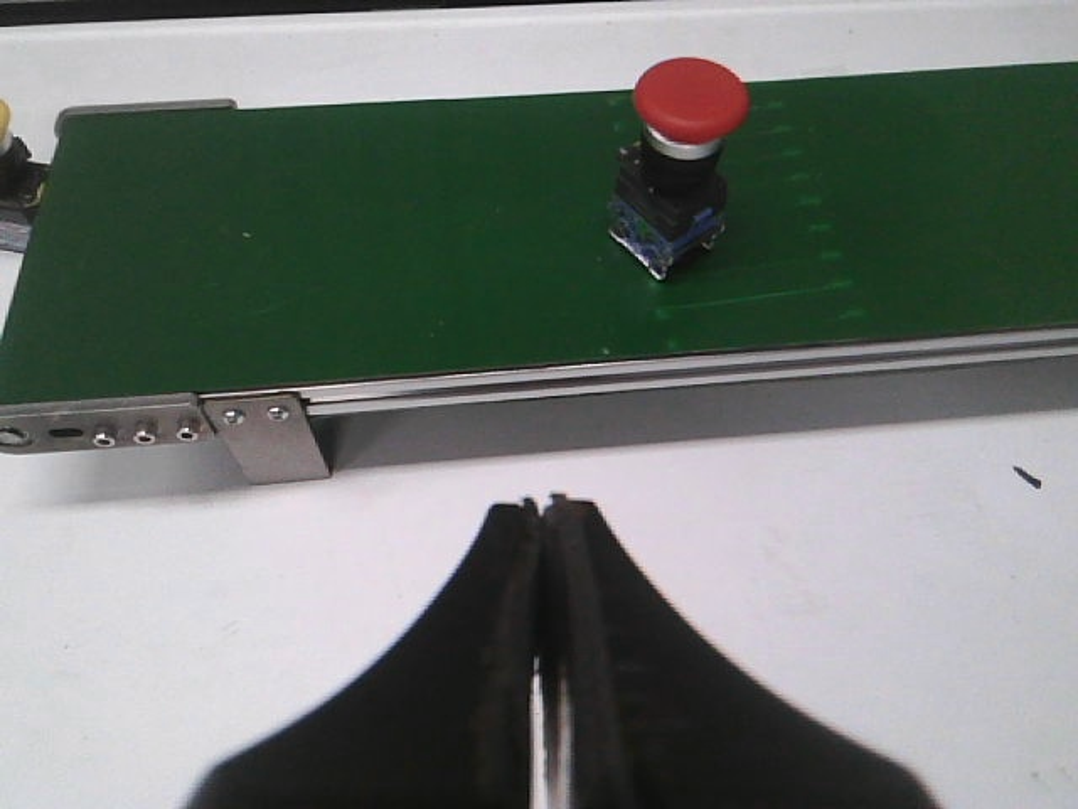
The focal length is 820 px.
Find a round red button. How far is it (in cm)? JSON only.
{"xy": [691, 100], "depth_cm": 27.0}
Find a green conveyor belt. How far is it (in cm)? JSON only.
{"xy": [219, 251], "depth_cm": 33.1}
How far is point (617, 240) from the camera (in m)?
0.34
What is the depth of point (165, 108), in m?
0.37
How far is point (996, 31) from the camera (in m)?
0.53
